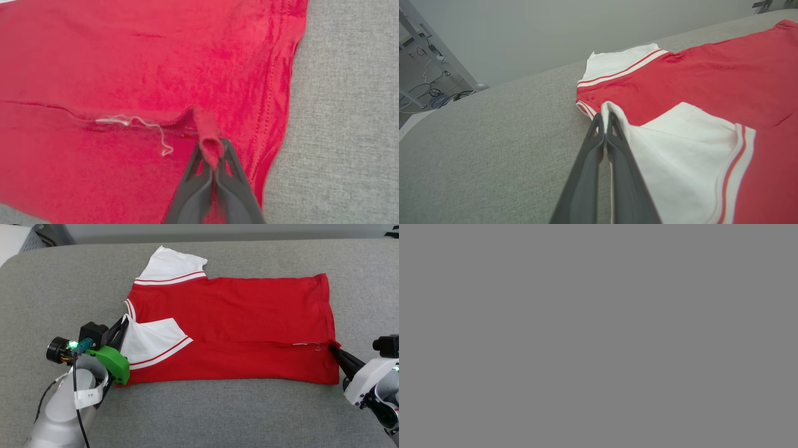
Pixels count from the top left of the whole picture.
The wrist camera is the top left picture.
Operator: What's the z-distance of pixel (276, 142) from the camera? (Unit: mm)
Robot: Around 138mm.
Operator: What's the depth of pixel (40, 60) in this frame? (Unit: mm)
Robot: Around 234mm.
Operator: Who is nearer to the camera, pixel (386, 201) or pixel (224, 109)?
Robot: Pixel (386, 201).
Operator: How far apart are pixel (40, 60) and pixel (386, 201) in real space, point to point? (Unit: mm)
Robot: Around 287mm.
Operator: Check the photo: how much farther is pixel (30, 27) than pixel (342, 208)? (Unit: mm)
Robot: Around 148mm.
